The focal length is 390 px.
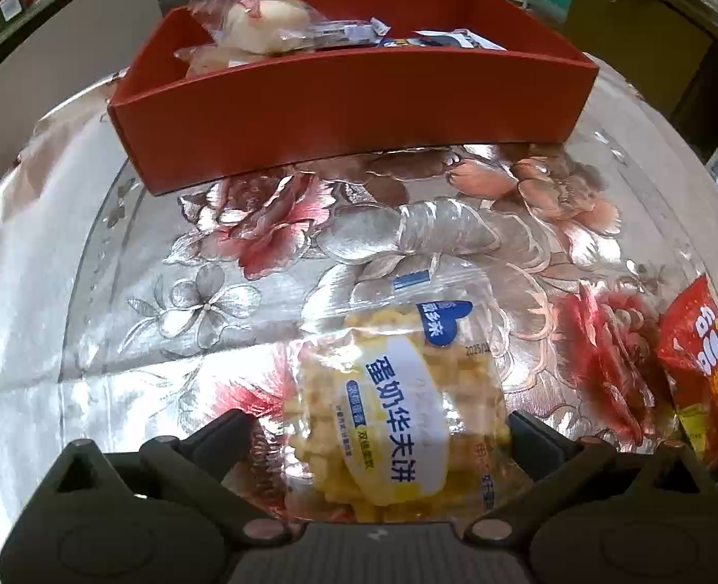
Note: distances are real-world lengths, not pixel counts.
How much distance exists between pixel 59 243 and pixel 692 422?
0.379 metres

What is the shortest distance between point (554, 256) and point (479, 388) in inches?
4.21

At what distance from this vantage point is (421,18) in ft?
0.988

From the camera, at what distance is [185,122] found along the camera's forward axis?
173mm

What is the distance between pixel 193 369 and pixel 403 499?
0.104 meters

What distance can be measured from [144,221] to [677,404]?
0.308 m

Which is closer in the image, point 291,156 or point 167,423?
point 167,423

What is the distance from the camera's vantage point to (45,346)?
16.0 centimetres

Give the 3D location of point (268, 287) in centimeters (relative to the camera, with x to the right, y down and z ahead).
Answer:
(-4.2, -0.2, 17.8)

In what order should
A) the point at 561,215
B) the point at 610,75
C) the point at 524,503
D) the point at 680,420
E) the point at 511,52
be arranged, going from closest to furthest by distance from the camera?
the point at 524,503, the point at 680,420, the point at 511,52, the point at 561,215, the point at 610,75

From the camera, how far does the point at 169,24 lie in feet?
0.754

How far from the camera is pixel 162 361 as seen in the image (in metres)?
0.159

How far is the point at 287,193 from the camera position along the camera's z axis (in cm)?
20.7

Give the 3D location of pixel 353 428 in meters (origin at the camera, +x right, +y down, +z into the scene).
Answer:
(-0.002, 0.043, 0.117)

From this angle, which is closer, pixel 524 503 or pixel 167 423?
pixel 524 503

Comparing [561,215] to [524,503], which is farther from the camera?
[561,215]

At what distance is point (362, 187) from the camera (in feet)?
0.685

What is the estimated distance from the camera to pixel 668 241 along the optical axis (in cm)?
20.1

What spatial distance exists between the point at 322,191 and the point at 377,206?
32 millimetres

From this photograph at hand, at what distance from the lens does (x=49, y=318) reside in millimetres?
169

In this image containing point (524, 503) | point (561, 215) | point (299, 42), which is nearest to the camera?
point (524, 503)

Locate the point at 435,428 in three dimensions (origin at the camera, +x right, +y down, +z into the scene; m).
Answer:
(0.024, 0.043, 0.115)

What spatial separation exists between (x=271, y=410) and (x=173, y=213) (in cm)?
12.8
